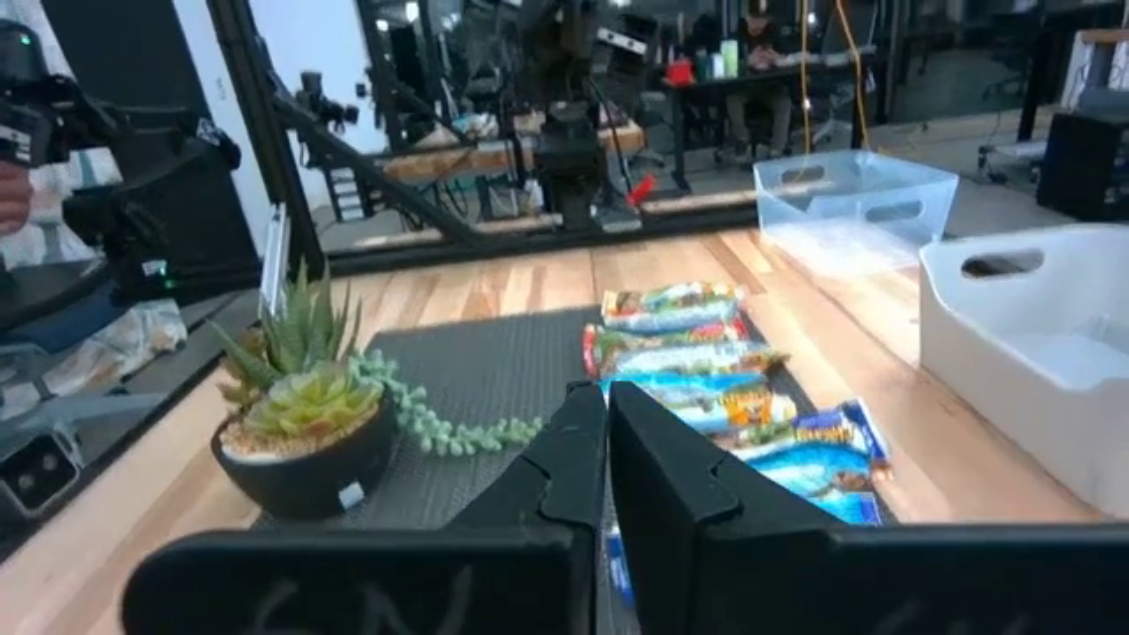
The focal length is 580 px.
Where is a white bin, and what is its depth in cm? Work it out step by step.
Position in the image: (852, 203)
Opposite edges: (758, 221), (951, 203)
Apparent span = √((951 − 758)² + (221 − 203)²) = 194 px
Physical span ≈ 19.4 cm
Distance from the camera = focal length × physical span / apparent span = 580 × 19.4 / 194 = 58.0 cm
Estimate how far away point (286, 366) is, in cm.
34.4
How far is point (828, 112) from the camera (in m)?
5.015
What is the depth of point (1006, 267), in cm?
42.3
